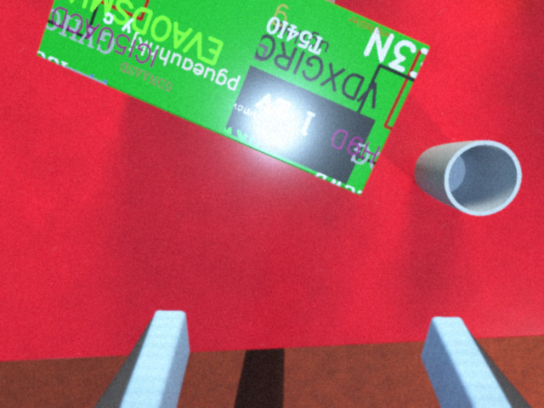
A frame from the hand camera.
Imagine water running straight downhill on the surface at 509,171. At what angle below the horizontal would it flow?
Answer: approximately 90 degrees
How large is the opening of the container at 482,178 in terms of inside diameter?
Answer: approximately 43 mm
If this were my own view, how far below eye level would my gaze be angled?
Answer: approximately 81 degrees
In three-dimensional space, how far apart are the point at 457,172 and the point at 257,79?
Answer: approximately 198 mm
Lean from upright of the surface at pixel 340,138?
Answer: approximately 90 degrees
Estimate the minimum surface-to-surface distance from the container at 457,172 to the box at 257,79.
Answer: approximately 52 mm
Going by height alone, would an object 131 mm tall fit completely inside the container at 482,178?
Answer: no
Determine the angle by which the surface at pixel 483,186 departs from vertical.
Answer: approximately 2 degrees
